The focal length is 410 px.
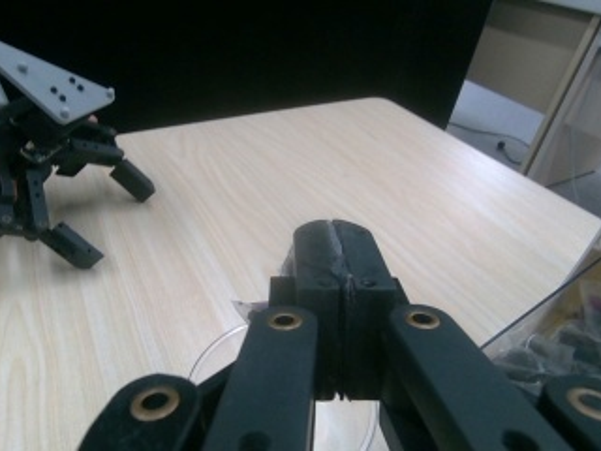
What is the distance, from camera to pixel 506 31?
59.38 inches

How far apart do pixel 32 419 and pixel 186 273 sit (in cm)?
13.4

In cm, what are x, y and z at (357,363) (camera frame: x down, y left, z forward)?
(2.7, -1.1, 7.9)

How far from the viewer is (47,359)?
0.25m

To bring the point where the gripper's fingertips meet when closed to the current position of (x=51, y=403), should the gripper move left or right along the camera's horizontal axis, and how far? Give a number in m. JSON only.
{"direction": "left", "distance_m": 0.149}

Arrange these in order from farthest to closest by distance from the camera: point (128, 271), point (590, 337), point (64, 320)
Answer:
point (128, 271)
point (64, 320)
point (590, 337)

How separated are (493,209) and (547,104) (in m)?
1.32

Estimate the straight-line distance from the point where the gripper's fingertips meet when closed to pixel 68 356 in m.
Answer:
0.22

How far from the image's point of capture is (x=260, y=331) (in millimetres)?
68

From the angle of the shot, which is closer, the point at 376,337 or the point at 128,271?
the point at 376,337

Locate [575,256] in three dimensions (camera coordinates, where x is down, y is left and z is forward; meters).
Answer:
(0.028, -0.248, 0.373)

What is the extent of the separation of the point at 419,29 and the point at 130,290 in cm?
107.8

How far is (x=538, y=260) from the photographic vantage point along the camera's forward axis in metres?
0.36

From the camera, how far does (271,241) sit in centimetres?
35.4

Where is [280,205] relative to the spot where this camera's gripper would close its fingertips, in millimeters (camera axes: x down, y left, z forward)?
(-25, 25, 282)

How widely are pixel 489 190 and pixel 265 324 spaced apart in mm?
436

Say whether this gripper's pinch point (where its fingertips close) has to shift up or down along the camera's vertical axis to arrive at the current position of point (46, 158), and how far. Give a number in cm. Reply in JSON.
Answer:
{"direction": "up", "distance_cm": 5.7}

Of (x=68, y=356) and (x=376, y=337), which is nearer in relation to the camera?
(x=376, y=337)

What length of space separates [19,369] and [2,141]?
15.7cm

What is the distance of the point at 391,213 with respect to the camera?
1.311 feet

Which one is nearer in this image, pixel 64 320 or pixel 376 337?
pixel 376 337

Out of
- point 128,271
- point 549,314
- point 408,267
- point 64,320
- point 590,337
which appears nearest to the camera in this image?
point 590,337

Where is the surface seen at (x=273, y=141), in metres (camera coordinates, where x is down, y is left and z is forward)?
(-0.101, 0.033, 0.493)

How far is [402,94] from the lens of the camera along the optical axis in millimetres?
1187

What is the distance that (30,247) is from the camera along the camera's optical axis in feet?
1.07

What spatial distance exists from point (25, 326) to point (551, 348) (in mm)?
323

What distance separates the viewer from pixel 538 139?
152.6 cm
